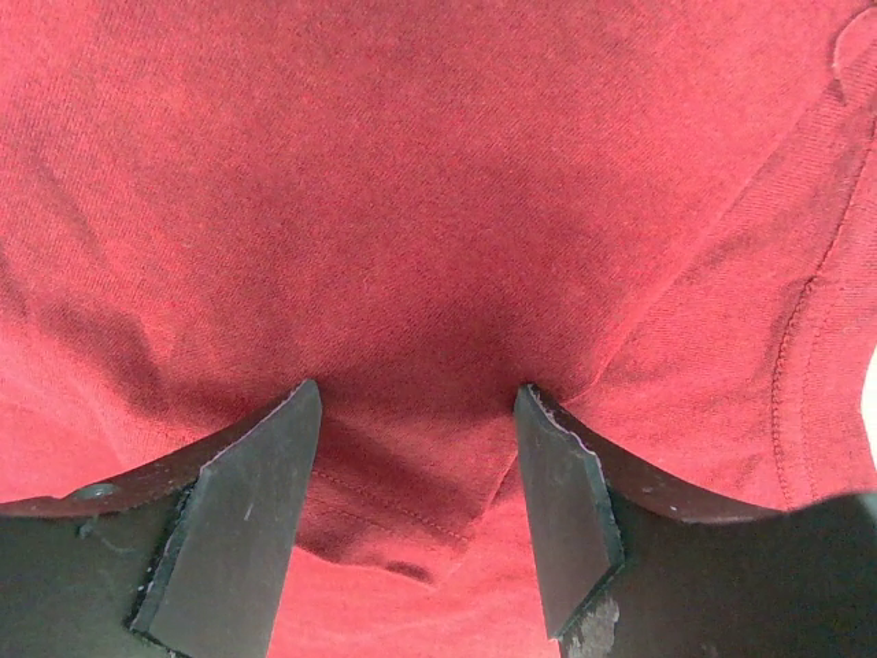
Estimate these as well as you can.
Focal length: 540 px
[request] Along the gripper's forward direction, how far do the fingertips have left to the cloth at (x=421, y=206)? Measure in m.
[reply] approximately 0.018 m
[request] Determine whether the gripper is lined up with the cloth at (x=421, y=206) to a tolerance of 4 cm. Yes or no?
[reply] no
